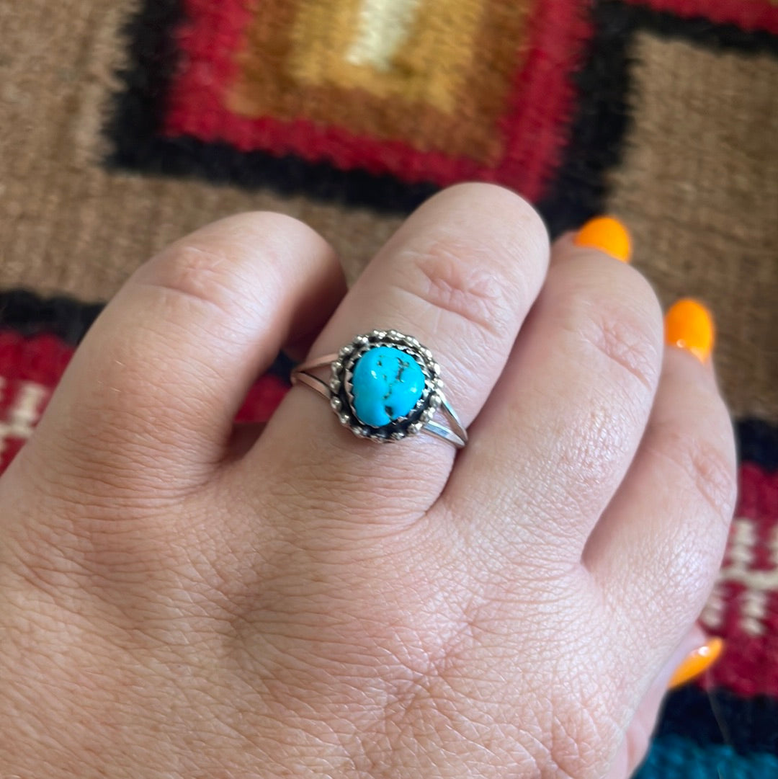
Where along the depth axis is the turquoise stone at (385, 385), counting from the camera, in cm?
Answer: 14.3 cm
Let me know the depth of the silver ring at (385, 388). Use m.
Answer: 0.143 m
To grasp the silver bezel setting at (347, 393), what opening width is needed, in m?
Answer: 0.013 m
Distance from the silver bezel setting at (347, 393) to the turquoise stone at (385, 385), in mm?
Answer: 5 mm
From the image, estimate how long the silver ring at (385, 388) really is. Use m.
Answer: 0.020 m
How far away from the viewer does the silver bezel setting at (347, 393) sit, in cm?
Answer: 14.6 cm
